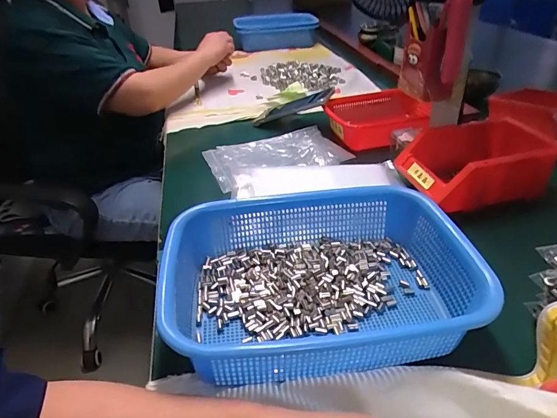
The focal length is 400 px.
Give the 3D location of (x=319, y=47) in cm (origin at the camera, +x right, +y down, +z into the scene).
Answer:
(14.4, -56.7, 139.2)

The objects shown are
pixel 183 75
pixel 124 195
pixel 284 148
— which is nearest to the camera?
pixel 284 148

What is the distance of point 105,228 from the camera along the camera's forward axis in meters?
0.977

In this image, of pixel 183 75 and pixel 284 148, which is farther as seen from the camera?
pixel 183 75

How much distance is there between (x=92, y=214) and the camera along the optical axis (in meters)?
0.966

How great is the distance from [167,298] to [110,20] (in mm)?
788

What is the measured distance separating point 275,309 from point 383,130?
0.426 meters

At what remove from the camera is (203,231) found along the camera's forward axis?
0.449 meters

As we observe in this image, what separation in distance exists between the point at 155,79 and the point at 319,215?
1.916 feet

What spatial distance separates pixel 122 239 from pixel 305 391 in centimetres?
80.7

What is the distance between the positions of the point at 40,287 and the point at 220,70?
2.659 ft

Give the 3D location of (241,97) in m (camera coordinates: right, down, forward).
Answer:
(-0.096, -0.285, 1.013)

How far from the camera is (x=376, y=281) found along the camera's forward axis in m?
0.428

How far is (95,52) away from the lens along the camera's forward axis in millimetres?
791

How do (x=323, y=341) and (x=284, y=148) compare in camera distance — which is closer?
(x=323, y=341)

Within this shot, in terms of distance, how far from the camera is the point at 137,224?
3.123 feet

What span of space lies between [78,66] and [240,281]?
624 millimetres

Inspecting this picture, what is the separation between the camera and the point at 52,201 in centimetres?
92.6

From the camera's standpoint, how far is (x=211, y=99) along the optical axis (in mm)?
988

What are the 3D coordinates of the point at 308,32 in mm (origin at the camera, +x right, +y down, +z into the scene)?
(101, -606, 1362)

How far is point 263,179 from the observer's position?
59.5cm

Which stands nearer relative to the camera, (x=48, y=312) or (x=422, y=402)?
(x=422, y=402)

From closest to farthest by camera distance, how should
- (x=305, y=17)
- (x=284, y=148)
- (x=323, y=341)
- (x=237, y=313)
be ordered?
1. (x=323, y=341)
2. (x=237, y=313)
3. (x=284, y=148)
4. (x=305, y=17)
